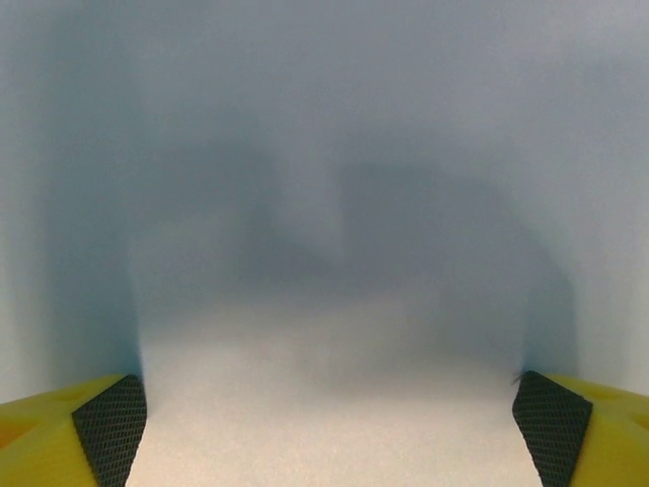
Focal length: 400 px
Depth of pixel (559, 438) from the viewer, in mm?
78
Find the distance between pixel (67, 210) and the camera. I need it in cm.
8.7
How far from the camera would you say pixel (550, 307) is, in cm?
9.0
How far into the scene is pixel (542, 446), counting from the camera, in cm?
8.4
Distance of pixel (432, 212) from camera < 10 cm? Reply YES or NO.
YES
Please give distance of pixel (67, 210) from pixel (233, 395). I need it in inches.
2.2
